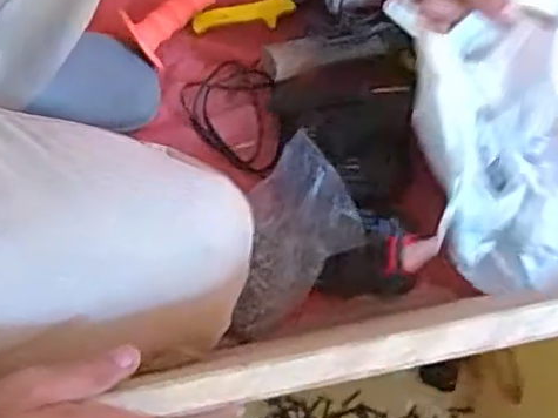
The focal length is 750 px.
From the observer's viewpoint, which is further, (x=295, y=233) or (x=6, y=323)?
(x=295, y=233)

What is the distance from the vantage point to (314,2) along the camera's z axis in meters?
0.743

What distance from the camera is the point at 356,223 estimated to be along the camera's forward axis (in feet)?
2.215

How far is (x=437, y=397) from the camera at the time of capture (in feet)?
2.294

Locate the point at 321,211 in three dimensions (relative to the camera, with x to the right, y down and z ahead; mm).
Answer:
(38, 1, 688)

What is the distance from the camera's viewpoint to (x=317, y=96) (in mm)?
743

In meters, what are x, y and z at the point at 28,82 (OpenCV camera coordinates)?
(-0.224, -0.113, 0.646)

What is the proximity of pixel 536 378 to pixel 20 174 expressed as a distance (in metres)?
0.493

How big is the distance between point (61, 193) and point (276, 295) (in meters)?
0.278

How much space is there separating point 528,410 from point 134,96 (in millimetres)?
455

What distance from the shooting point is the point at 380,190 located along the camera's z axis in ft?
2.391

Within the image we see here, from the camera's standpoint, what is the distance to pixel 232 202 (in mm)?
501

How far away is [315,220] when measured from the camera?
68.9 cm

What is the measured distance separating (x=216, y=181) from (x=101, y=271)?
0.111m

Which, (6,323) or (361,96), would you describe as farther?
(361,96)

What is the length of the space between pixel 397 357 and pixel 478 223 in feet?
0.970

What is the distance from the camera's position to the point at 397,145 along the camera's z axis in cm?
72.5

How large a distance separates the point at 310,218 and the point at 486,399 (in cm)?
22.5

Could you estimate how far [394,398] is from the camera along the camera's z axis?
69.5 cm

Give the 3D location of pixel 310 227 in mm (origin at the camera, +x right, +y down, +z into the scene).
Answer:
(28, 15, 690)
